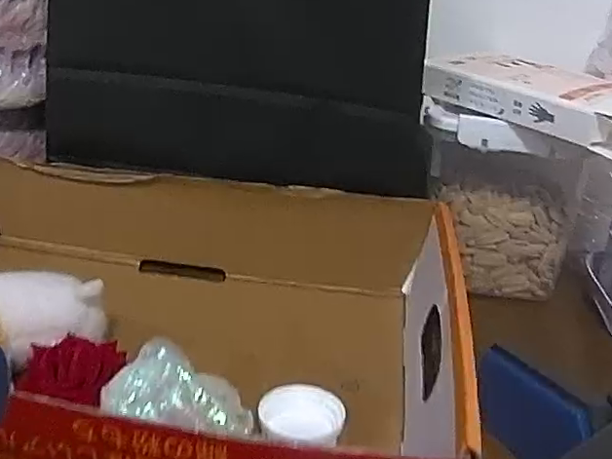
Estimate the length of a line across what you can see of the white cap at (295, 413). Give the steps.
True span ≈ 4.3 cm
Edge pixels: (256, 409), (346, 419)
Span in pixels = √((346 − 256)² + (419 − 409)²) = 91 px
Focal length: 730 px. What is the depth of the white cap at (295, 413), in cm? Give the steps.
Distance = focal length × true span / span in pixels = 730 × 4.3 / 91 = 34.5 cm
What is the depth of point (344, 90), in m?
0.43
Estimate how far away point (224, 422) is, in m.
0.27
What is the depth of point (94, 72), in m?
0.48
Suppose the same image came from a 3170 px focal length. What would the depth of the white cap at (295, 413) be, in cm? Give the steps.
Distance = focal length × true span / span in pixels = 3170 × 4.3 / 91 = 149.8 cm
